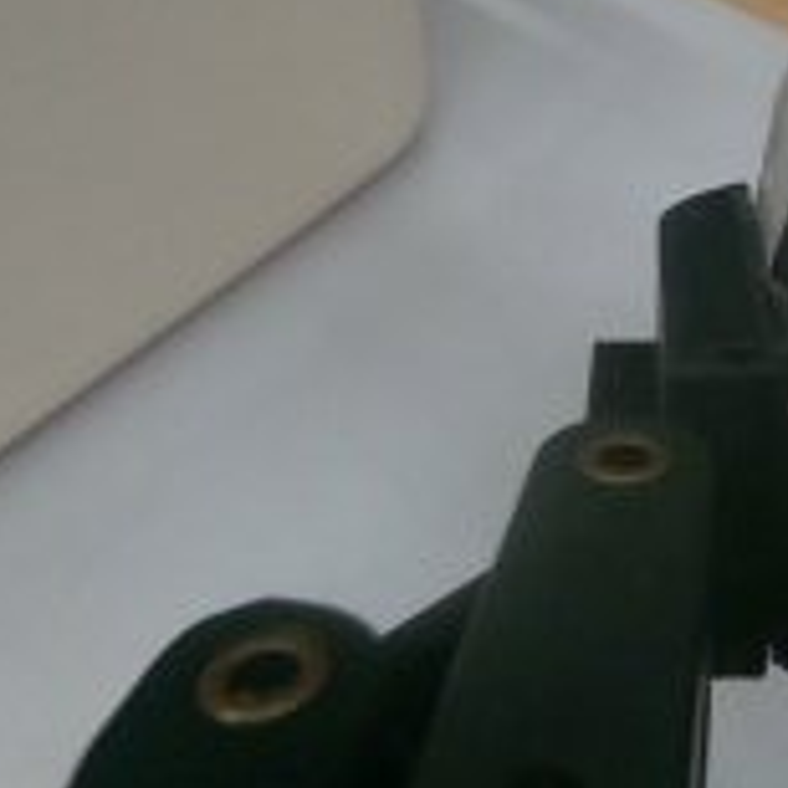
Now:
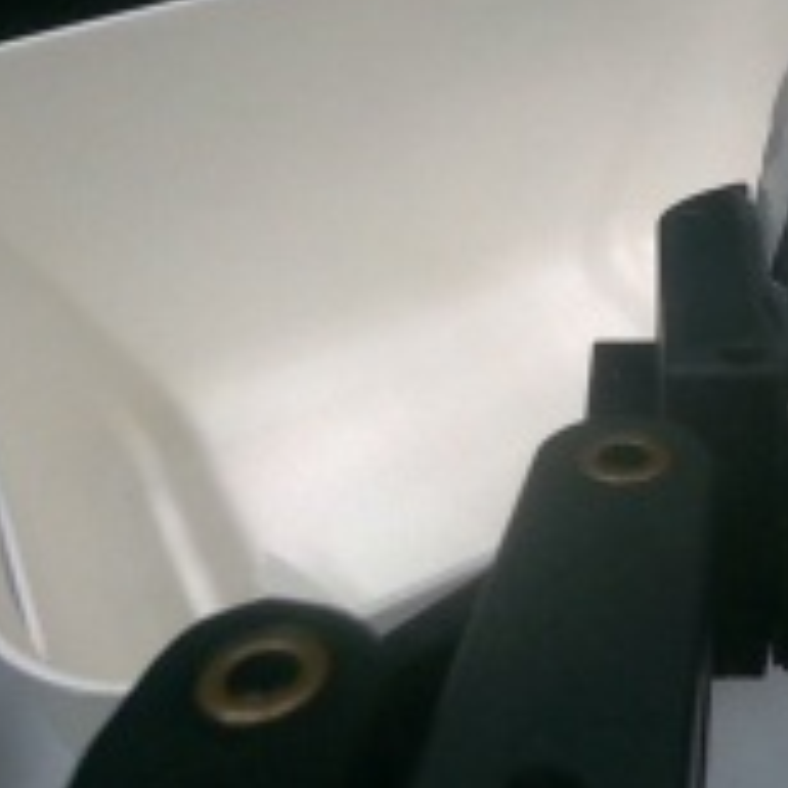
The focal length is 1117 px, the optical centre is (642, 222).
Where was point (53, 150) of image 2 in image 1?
out of view
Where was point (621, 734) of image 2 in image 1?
on the gripper
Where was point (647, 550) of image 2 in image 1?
on the gripper
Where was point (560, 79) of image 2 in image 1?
out of view
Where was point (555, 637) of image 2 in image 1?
on the gripper
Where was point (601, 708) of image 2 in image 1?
on the gripper
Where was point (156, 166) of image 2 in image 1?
out of view
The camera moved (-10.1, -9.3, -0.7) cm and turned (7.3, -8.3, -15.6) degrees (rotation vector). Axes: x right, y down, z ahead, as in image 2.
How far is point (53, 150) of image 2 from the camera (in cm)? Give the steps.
Match in image 1: out of view, so can't triangulate
Estimated depth ≈ 28.8 cm
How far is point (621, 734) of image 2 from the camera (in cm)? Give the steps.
Match in image 1: it moves with the camera, so can't triangulate
Estimated depth ≈ 5.5 cm
